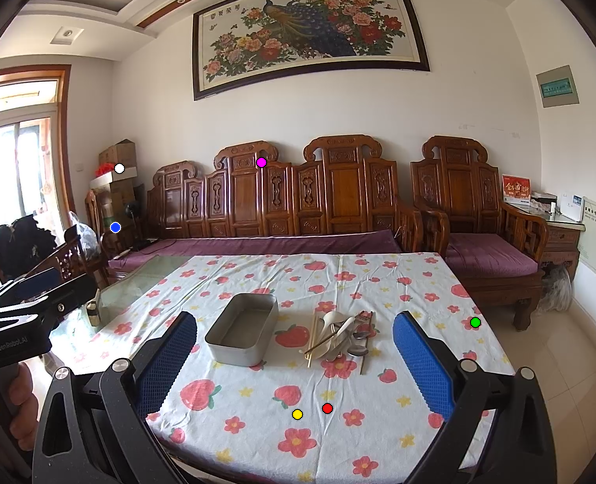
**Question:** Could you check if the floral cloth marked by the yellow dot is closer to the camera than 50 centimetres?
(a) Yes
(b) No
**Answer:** a

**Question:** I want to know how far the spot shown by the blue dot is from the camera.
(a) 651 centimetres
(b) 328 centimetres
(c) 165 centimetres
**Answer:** c

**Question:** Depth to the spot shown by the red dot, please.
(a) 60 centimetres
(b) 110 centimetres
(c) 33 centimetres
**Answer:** c

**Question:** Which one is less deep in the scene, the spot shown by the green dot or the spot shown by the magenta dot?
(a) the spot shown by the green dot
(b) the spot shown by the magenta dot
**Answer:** a

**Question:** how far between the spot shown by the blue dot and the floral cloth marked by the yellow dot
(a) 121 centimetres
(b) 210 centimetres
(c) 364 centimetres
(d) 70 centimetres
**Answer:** b

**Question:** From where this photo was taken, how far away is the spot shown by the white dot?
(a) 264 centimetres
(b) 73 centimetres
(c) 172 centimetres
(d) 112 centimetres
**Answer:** c

